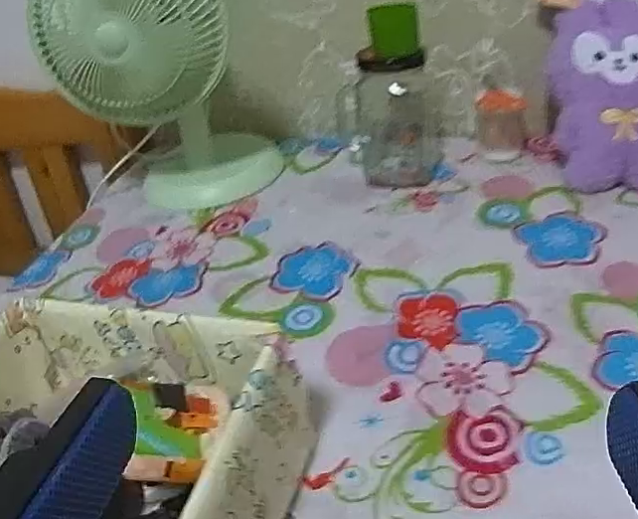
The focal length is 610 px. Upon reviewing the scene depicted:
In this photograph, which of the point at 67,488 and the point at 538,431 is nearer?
the point at 67,488

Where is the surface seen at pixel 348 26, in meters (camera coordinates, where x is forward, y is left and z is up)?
(0.695, -0.032, 0.278)

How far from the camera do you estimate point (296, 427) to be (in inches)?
13.17

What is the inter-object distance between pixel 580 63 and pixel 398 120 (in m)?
0.199

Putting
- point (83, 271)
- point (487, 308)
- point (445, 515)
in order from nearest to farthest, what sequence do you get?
point (445, 515) < point (487, 308) < point (83, 271)

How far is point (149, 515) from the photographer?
0.279 meters

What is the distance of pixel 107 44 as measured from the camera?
0.519 m

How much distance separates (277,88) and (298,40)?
73 mm

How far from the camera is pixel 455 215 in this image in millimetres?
576

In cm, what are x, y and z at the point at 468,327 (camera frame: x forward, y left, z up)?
(44.2, -11.0, -5.1)

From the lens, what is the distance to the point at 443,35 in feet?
2.208

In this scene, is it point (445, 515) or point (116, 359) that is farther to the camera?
point (116, 359)

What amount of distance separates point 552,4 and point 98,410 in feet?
2.139

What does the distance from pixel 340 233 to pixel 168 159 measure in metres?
0.280

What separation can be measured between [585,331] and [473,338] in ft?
0.275

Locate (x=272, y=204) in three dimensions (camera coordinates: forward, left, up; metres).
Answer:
(0.647, 0.049, 0.058)

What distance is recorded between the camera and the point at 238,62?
75.6 cm

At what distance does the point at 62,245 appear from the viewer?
0.644 m

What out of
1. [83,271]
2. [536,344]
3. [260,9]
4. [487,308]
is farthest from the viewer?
[260,9]

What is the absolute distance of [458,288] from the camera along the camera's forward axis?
483 mm

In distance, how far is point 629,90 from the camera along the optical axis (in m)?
0.537

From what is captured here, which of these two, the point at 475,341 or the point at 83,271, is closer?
the point at 475,341

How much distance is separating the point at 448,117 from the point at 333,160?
0.154 meters
